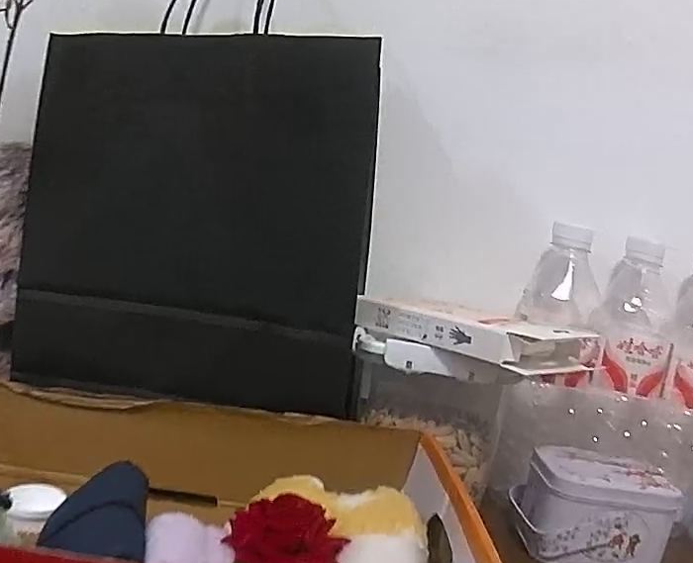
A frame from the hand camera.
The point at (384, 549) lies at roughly 33.6 cm from the camera.
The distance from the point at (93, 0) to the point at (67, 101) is 16.0 cm.
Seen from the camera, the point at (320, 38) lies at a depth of 47.4 cm.
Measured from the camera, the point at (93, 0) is 60.3 cm away.
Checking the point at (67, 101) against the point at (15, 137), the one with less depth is the point at (67, 101).
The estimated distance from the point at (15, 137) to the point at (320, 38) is 32.3 cm.
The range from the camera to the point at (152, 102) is 49.6 cm.
